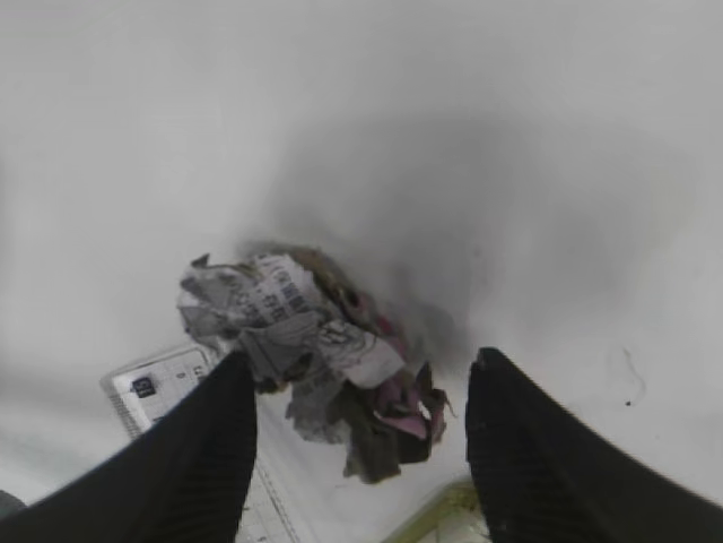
* **depth to the crumpled printed paper scrap at column 311, row 352:** 12.2 centimeters
* **the surface at column 2, row 226 depth (from camera):** 12.6 centimeters
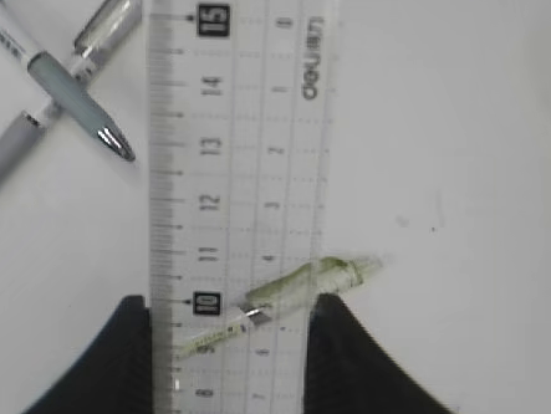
* **depth to the surface at column 189, row 284:** 11.1 centimeters
* **the surface at column 183, row 264 depth (from camera):** 11.0 centimeters
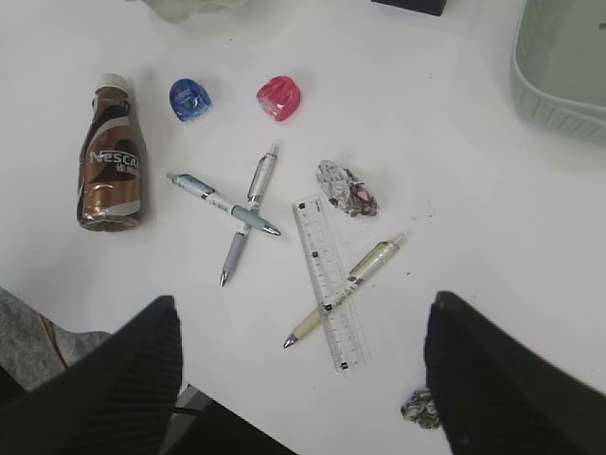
* **depth to the surface at column 19, row 376:** 139.4 centimeters
* **the ruler at column 327, row 281 depth (from camera):** 42.8 centimeters
